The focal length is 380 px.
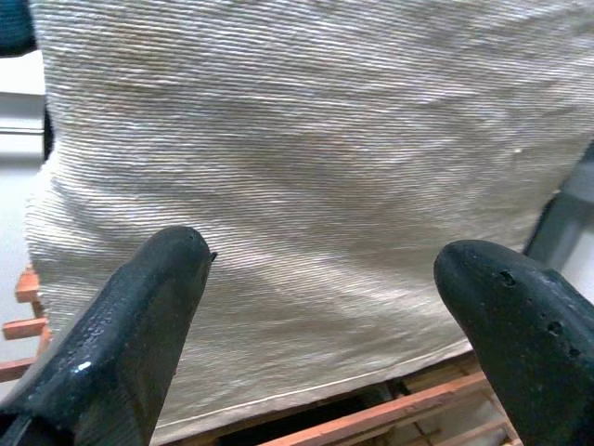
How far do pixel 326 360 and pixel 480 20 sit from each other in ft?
0.659

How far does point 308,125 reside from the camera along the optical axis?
0.158 metres

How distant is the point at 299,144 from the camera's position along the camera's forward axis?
161 mm

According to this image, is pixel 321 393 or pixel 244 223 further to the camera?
pixel 321 393

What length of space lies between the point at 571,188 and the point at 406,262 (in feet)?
0.531

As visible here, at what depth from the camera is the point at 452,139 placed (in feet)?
0.636

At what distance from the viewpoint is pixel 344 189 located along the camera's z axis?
0.181 metres

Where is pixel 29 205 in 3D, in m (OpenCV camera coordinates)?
(-0.105, -0.004, 0.147)

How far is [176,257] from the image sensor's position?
0.080 m

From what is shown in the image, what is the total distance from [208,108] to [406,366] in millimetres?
234

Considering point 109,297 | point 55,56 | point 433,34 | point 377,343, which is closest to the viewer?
point 109,297

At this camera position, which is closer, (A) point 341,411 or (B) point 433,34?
(B) point 433,34

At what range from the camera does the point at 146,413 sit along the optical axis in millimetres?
69

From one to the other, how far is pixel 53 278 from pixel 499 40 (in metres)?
0.228

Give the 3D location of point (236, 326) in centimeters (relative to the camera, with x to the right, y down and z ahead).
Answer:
(-3.1, 5.7, 19.5)

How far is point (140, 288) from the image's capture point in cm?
6.6

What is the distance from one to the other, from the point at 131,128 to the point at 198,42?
0.039 meters

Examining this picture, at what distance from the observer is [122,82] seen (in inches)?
5.09

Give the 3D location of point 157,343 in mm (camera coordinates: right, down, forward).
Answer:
(-26, 24, 70)

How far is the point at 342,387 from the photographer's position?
0.256 meters

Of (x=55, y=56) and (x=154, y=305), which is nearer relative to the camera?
(x=154, y=305)

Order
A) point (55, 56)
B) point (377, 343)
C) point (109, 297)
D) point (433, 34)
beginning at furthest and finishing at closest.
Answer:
point (377, 343) > point (433, 34) > point (55, 56) > point (109, 297)

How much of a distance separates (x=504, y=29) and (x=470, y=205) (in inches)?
3.76
